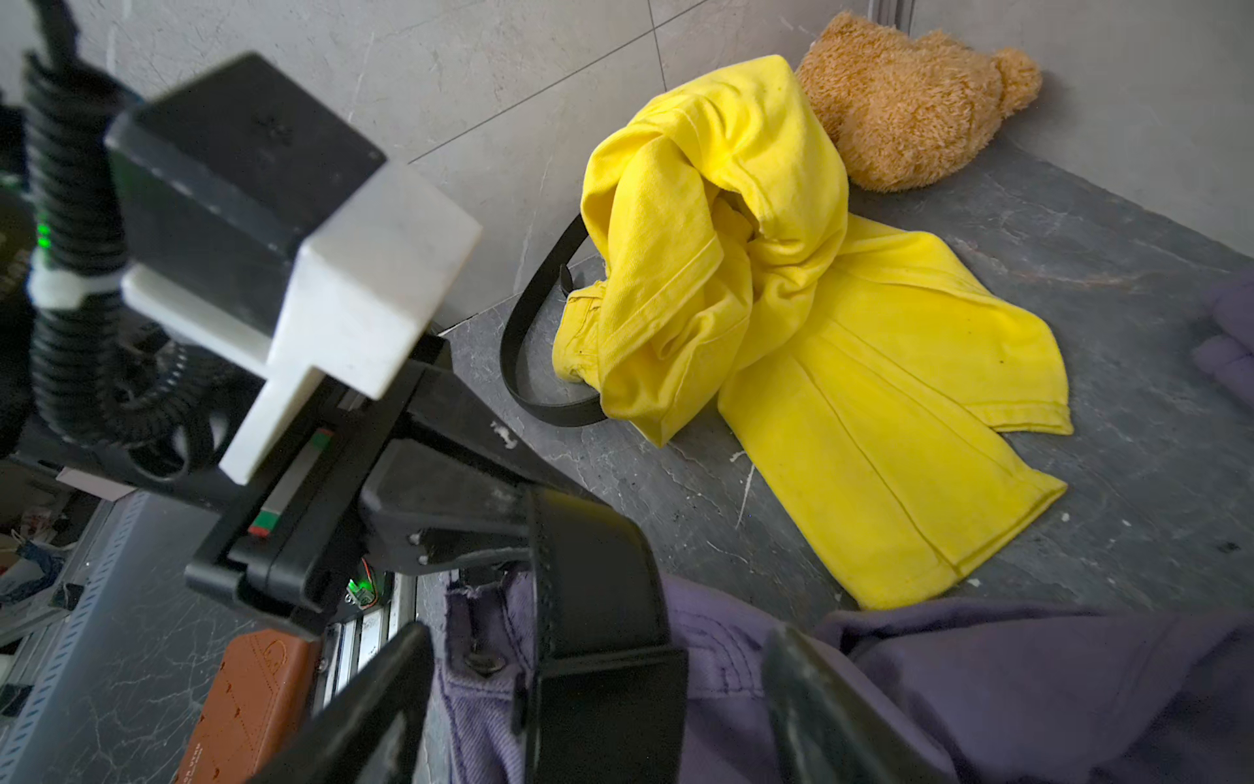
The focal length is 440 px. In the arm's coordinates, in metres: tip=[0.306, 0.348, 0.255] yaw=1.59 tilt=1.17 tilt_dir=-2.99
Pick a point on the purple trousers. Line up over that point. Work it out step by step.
Purple trousers: pixel (1038, 692)
Where the gripper would land: (722, 731)
Offset right in the picture: about 0.155 m
Offset up in the picture: about 0.011 m
Picture right, in the arm's axes = (cos(yaw), sin(yaw)) = (cos(1.59), sin(1.59)) = (-0.019, 1.000)
Picture up, in the arm's axes = (-sin(yaw), cos(yaw)) = (-1.000, -0.019)
Move = offset right * picture right + offset up * picture up = 0.155 * (-0.019, 1.000) + 0.011 * (-1.000, -0.019) = (-0.014, 0.155) m
Target = tip + move = (0.306, 0.348) + (-0.014, 0.155) = (0.292, 0.503) m
Distance to move = sqrt((-0.014)^2 + 0.155^2) = 0.156 m
Lined up before moving (within 0.02 m)? 0.156 >= 0.02, so no
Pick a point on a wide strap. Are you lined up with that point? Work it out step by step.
Wide strap: pixel (568, 415)
Where the gripper would land: (722, 731)
Offset right in the picture: about -0.111 m
Offset up in the picture: about 0.237 m
Picture right, in the arm's axes = (cos(yaw), sin(yaw)) = (cos(1.59), sin(1.59)) = (-0.019, 1.000)
Picture up, in the arm's axes = (-sin(yaw), cos(yaw)) = (-1.000, -0.019)
Move = offset right * picture right + offset up * picture up = -0.111 * (-0.019, 1.000) + 0.237 * (-1.000, -0.019) = (-0.235, -0.116) m
Target = tip + move = (0.306, 0.348) + (-0.235, -0.116) = (0.071, 0.232) m
Distance to move = sqrt((-0.235)^2 + (-0.116)^2) = 0.262 m
Lined up (within 0.02 m)? 0.262 >= 0.02, so no
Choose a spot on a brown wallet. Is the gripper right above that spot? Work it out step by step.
Brown wallet: pixel (255, 706)
Where the gripper would land: (722, 731)
Offset right in the picture: about -0.375 m
Offset up in the picture: about 0.019 m
Picture right, in the arm's axes = (cos(yaw), sin(yaw)) = (cos(1.59), sin(1.59)) = (-0.019, 1.000)
Picture up, in the arm's axes = (-sin(yaw), cos(yaw)) = (-1.000, -0.019)
Move = offset right * picture right + offset up * picture up = -0.375 * (-0.019, 1.000) + 0.019 * (-1.000, -0.019) = (-0.012, -0.375) m
Target = tip + move = (0.306, 0.348) + (-0.012, -0.375) = (0.294, -0.027) m
Distance to move = sqrt((-0.012)^2 + (-0.375)^2) = 0.375 m
Lined up (within 0.02 m)? 0.375 >= 0.02, so no
